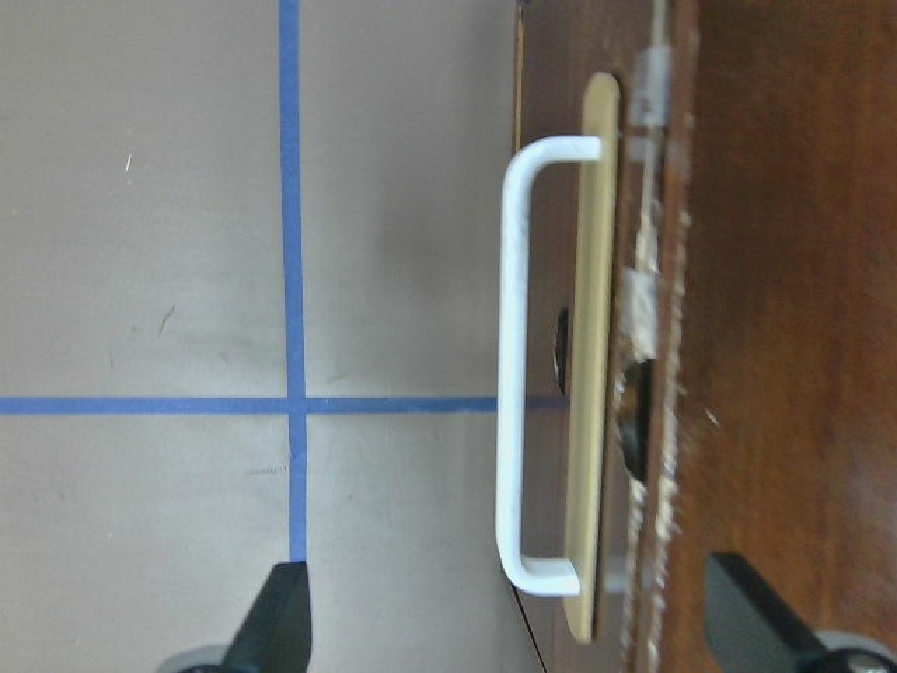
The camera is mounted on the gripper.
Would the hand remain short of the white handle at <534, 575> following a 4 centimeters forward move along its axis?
yes
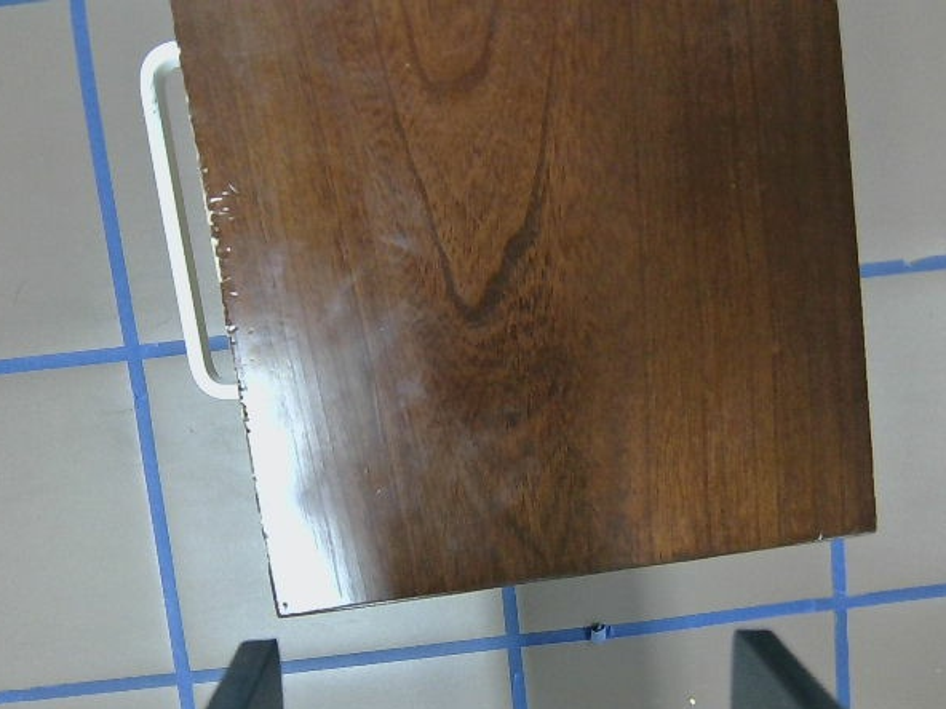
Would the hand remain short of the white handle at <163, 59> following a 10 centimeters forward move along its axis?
yes
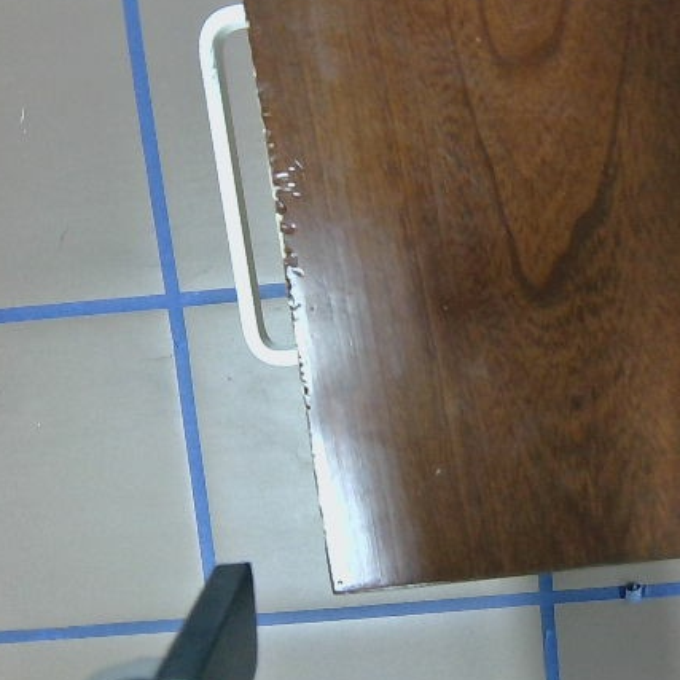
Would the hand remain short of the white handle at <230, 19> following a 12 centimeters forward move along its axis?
yes
